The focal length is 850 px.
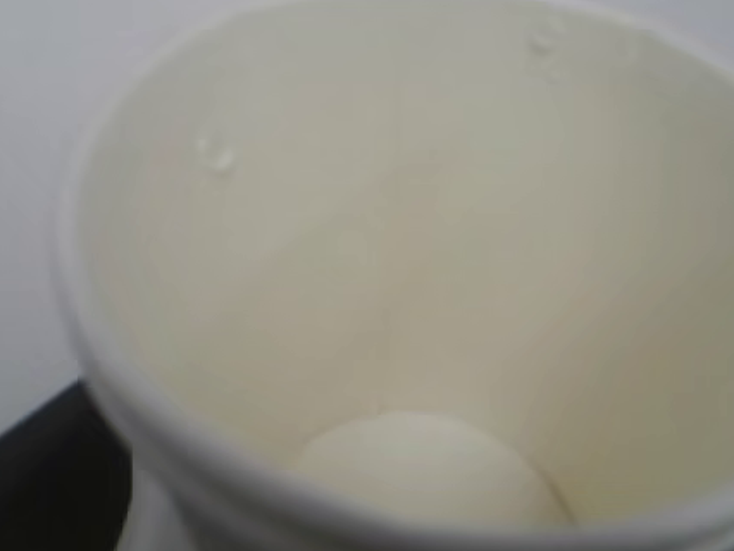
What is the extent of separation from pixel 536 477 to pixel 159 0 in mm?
179

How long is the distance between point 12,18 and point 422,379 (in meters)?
0.169

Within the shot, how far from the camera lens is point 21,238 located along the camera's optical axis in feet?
0.566

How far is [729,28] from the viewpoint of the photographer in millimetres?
245

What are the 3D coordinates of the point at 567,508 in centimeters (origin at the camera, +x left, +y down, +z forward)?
(-3.0, 3.5, 13.1)

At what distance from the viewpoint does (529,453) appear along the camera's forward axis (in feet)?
0.444

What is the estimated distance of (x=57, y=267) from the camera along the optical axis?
6.58 inches

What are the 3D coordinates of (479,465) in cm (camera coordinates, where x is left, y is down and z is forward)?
(-1.8, 3.0, 13.6)

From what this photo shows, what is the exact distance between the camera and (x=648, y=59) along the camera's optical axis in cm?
9.2

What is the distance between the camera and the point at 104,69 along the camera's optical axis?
0.714 feet

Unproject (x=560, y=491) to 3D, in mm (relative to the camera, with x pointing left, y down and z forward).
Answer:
(-30, 33, 132)

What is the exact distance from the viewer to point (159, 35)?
0.231 meters

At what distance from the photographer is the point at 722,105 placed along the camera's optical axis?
0.289 feet

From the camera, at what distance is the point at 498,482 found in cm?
13.4

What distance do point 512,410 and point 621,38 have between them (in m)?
0.063
